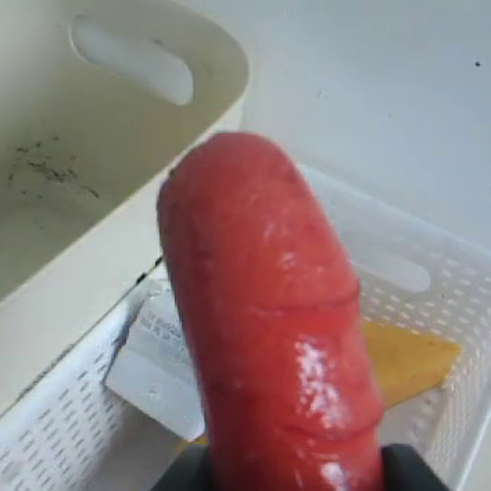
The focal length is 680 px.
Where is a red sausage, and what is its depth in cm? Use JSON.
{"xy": [265, 285], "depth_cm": 9.0}
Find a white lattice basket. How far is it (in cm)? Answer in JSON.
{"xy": [71, 457], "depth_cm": 28.2}
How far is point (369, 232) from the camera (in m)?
0.341
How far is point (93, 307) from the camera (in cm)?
25.1
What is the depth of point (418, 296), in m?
0.348
